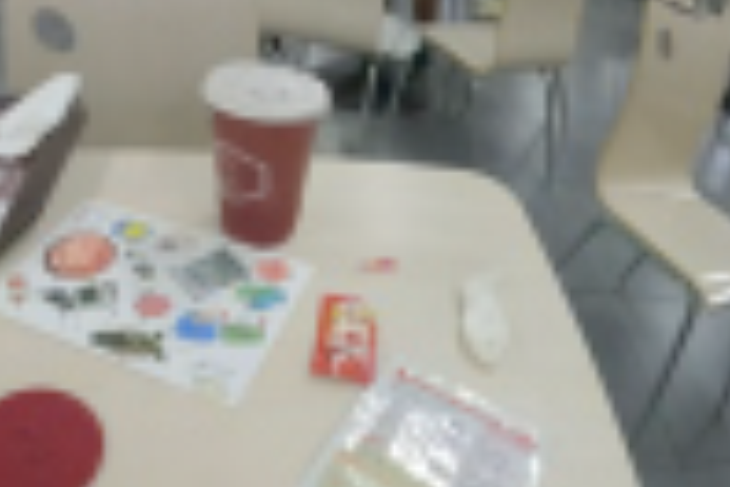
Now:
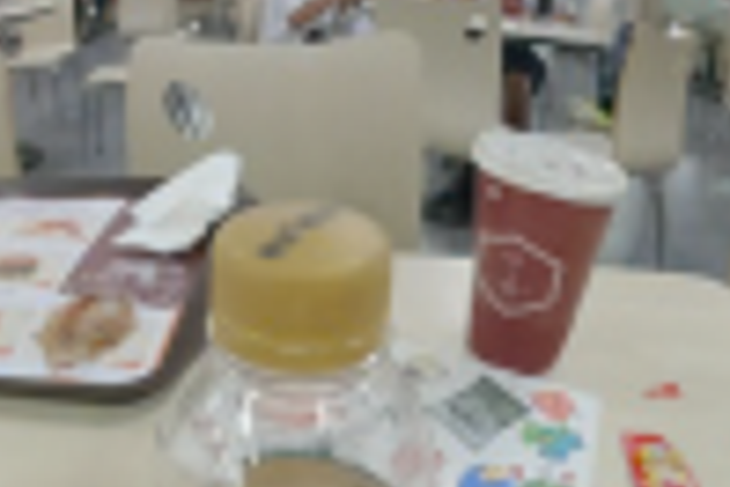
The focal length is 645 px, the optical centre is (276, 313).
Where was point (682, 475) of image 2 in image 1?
[364, 329]
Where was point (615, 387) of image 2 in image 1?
[333, 258]
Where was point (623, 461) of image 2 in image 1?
[315, 313]
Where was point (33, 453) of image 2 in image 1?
out of view
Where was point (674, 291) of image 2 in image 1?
[435, 183]
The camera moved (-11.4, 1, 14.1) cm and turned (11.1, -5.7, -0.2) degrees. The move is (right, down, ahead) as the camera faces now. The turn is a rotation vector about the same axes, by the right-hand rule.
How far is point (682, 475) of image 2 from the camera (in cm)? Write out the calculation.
Match in image 1: (364, 329)
Lens distortion: too large to triangulate
Depth by eye: about 28.9 cm
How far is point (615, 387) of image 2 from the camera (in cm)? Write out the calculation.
Match in image 1: (333, 258)
Lens distortion: too large to triangulate
Depth by eye: about 35.6 cm
